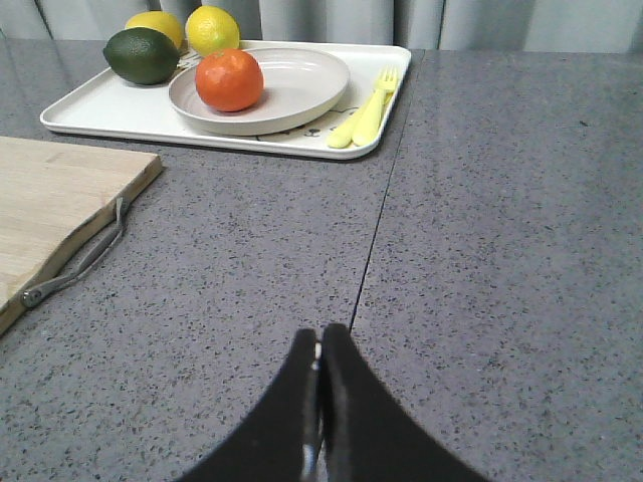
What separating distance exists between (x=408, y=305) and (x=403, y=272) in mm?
31

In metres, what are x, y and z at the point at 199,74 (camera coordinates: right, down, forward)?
(-0.123, -0.160, 0.513)

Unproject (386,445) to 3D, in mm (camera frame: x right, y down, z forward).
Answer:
(9, 29, 68)

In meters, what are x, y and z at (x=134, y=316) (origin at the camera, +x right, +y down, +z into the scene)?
(-0.121, 0.057, 0.326)

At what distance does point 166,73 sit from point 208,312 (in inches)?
15.55

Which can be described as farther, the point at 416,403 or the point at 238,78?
the point at 238,78

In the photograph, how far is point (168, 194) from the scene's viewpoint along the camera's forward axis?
1.427ft

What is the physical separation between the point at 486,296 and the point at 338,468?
0.890 feet

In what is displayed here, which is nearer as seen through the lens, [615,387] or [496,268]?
[615,387]

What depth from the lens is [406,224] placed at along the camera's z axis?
0.382 m

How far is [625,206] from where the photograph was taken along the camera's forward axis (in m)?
0.382

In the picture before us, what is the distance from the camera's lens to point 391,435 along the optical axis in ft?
0.231

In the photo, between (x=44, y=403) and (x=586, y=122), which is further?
(x=586, y=122)

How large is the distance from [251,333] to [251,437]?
241 millimetres

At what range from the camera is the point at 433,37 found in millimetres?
665

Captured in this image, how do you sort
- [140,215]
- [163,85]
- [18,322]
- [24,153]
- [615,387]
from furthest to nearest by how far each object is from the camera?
[163,85]
[24,153]
[140,215]
[18,322]
[615,387]

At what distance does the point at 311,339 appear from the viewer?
0.105 metres

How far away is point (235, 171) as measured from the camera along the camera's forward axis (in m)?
0.459

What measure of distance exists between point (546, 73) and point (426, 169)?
254 mm

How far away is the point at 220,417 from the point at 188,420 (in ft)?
0.056

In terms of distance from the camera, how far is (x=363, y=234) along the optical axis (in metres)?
0.376

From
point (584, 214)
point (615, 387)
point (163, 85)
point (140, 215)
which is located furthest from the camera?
point (163, 85)

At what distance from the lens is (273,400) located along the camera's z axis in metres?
0.082
